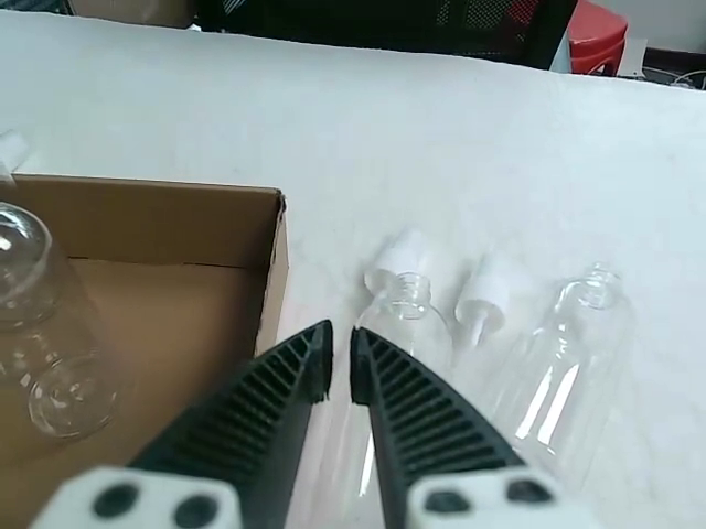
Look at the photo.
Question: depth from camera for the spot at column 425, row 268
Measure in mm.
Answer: It's roughly 294 mm from the lens.

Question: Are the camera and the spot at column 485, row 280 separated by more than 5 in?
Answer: Yes

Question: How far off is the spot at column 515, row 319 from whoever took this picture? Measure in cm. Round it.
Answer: Depth: 27 cm.

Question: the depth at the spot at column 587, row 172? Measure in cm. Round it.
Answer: The depth is 36 cm.

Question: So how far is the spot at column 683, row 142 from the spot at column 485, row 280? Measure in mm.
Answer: About 248 mm, straight-line.

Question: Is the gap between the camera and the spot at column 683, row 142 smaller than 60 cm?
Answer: Yes

